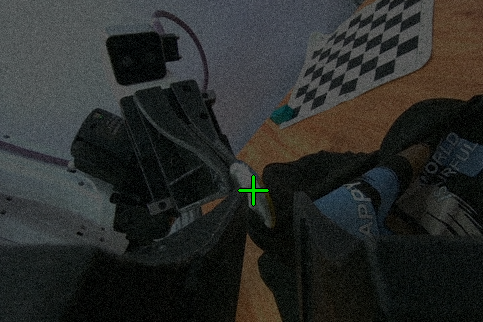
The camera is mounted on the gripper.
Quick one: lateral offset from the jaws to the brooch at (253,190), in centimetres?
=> Measured sideways from the fingers, the position of the brooch at (253,190) is 0.8cm to the left.
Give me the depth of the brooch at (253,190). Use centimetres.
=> The camera depth at the brooch at (253,190) is 15.1cm.
